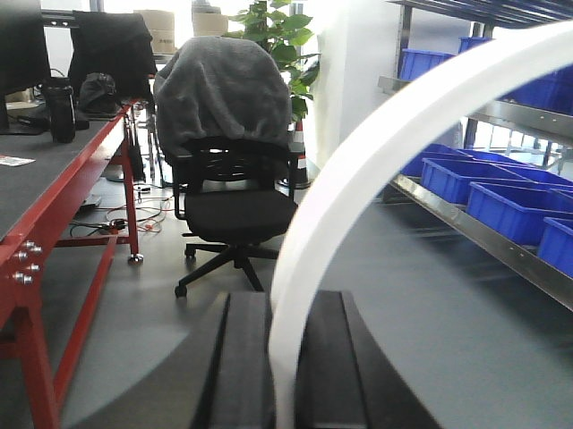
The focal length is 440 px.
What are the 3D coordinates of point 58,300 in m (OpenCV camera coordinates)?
(-0.973, 0.473, 1.988)

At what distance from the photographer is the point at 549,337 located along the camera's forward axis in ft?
5.934

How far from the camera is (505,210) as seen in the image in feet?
6.088

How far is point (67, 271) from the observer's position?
2.225 m

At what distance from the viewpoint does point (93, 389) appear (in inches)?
59.38

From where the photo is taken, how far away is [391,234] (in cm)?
270.0

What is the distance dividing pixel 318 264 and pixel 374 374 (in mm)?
21

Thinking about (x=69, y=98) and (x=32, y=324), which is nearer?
(x=32, y=324)

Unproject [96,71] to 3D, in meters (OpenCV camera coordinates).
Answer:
(-0.953, -0.649, 2.349)

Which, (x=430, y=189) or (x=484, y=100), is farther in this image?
(x=430, y=189)

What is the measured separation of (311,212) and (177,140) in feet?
6.818

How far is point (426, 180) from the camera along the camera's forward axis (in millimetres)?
2476

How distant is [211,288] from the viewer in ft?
6.872

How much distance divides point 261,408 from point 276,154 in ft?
7.107

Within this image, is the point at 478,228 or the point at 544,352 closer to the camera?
the point at 544,352

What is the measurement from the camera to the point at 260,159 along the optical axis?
2.258m

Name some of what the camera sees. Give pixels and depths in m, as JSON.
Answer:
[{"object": "white curved PVC pipe", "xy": [376, 152], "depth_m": 0.078}]

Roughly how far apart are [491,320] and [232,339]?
2113 mm
